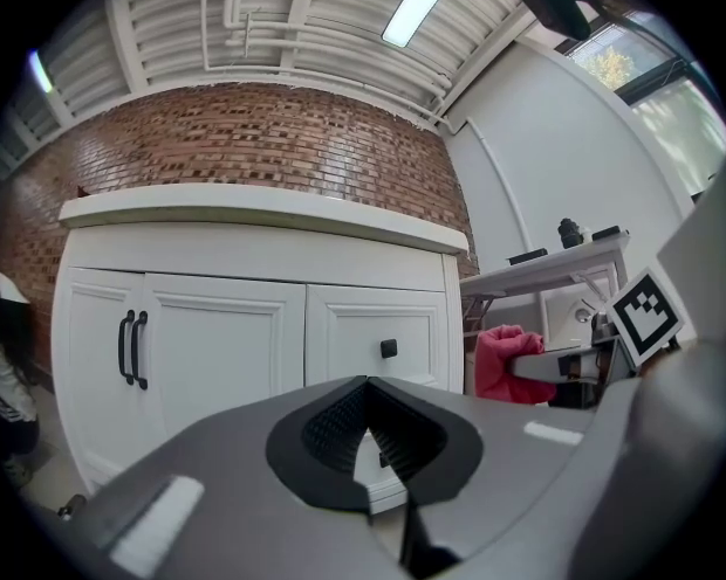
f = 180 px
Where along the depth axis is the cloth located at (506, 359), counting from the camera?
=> 6.2 inches.
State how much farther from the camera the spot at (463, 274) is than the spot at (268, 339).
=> 33.3 inches.
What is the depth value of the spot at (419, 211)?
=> 41.6 inches.
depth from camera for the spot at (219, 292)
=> 8.8 inches.
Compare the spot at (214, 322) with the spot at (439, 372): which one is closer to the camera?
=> The spot at (214, 322).
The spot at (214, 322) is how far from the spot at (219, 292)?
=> 1.8 inches.
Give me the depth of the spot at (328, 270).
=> 11.4 inches.
